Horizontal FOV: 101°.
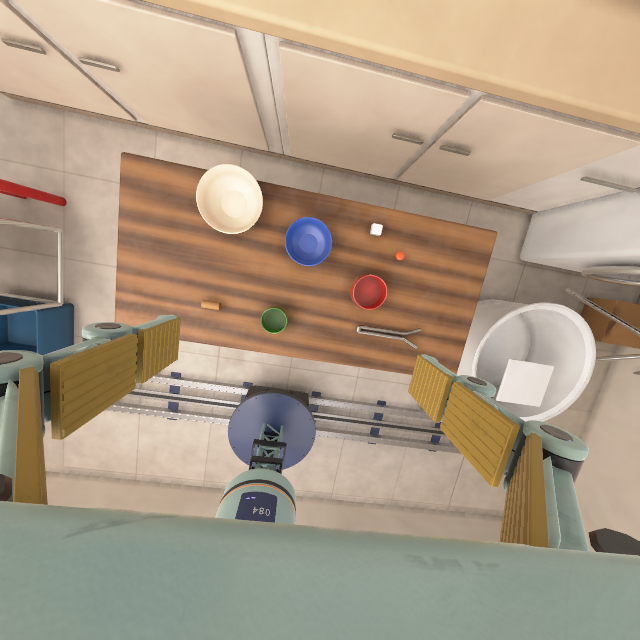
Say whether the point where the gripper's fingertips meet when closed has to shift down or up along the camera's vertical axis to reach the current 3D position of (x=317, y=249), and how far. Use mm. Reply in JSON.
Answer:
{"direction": "up", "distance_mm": 233}

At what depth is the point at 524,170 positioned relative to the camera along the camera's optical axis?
3.531ft

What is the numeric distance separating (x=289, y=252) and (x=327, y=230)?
0.121 metres

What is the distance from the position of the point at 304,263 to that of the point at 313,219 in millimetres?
120

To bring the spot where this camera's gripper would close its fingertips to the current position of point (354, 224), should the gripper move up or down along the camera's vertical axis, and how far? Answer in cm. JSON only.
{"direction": "up", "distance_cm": 30.7}

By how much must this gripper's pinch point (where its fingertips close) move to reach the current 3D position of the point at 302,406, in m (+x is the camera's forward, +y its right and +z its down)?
(1.258, -0.083, 0.454)

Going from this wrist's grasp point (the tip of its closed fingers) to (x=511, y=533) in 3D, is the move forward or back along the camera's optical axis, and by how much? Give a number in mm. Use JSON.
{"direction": "back", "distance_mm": 122}

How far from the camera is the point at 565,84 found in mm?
639

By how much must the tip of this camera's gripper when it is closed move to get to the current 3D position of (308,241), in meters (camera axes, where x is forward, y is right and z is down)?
(0.563, -0.019, -0.256)

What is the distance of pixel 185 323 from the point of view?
2.595ft

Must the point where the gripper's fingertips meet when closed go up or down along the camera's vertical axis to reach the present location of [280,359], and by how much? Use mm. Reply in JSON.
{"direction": "down", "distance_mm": 224}

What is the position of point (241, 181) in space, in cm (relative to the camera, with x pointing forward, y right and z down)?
(70.9, -21.3, -37.5)

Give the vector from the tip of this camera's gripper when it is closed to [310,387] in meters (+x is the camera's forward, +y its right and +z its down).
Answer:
(1.519, -0.048, 0.415)

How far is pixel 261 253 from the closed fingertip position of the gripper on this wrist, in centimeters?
63.0

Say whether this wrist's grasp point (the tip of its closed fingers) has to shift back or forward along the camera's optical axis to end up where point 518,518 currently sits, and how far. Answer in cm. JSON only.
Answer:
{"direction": "back", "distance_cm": 12.4}

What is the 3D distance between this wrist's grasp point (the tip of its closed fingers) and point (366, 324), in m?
0.651

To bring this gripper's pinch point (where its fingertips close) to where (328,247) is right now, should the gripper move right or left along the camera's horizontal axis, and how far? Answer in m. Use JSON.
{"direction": "right", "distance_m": 0.038}

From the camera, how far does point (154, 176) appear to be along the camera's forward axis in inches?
27.92

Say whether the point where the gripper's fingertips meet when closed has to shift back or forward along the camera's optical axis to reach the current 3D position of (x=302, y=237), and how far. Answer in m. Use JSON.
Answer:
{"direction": "forward", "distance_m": 0.560}

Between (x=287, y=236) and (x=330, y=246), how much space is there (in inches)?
4.77
